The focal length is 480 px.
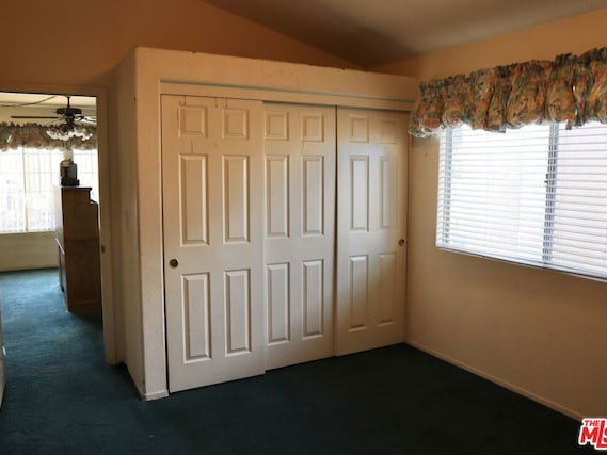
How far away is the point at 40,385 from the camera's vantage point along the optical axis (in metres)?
3.28

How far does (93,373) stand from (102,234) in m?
1.02

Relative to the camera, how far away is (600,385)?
2.79 metres

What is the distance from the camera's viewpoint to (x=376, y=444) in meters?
2.62

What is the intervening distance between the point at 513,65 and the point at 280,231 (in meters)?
1.83

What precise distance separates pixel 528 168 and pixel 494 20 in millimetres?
950

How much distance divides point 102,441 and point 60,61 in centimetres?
250

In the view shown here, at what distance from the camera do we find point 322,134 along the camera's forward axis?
3.60 m

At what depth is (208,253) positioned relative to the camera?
321 cm

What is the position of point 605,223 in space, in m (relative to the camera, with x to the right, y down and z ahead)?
(1.65, -0.02, 2.70)

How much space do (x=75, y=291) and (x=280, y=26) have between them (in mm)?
3474

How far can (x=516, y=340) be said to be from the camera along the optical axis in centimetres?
323

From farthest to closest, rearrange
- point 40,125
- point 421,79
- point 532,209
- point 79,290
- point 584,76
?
point 40,125 > point 79,290 > point 421,79 > point 532,209 > point 584,76

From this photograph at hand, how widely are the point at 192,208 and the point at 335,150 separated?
3.89 ft

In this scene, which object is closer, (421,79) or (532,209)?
(532,209)

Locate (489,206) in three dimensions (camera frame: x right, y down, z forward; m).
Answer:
(1.26, -0.15, 3.33)

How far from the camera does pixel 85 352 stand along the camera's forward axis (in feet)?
12.8

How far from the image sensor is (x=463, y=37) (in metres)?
3.37

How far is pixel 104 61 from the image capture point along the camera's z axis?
3.41 m

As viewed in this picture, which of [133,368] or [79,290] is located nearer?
[133,368]

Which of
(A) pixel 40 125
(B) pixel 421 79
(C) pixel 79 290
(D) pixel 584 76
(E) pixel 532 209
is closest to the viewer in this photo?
(D) pixel 584 76

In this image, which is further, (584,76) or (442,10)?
(442,10)

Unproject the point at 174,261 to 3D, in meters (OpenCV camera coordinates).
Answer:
(-0.84, 0.22, 3.11)
